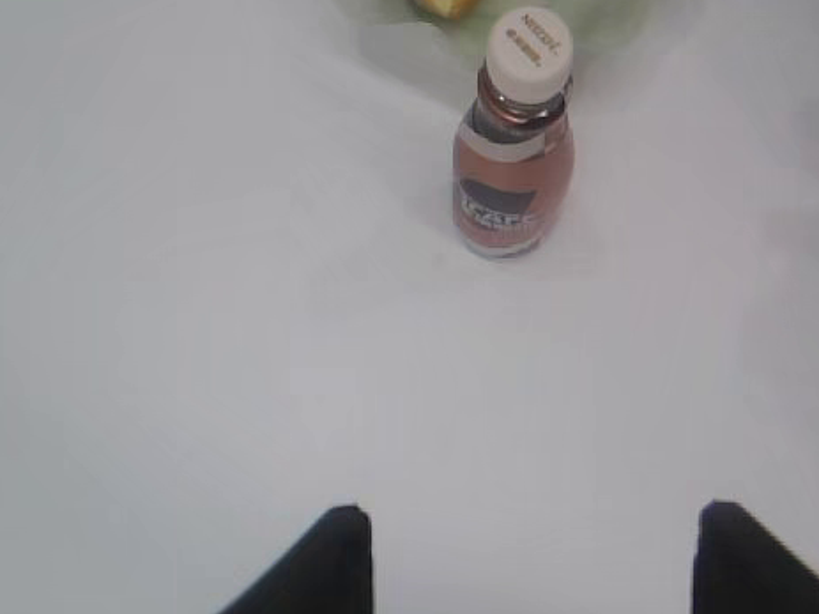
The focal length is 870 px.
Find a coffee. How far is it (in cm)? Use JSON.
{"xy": [513, 133], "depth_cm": 35.2}
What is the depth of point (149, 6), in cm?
49.1
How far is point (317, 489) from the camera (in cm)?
43.7
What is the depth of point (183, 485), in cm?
43.3
